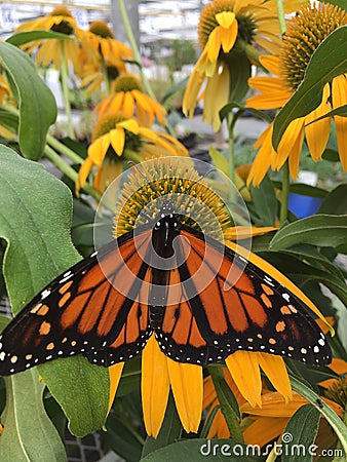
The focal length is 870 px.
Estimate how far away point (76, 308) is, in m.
0.229
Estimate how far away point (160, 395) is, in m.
0.251
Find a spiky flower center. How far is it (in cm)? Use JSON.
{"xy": [164, 188], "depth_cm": 27.0}
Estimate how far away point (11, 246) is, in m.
0.216
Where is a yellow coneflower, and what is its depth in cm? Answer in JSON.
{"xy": [152, 353], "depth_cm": 24.9}
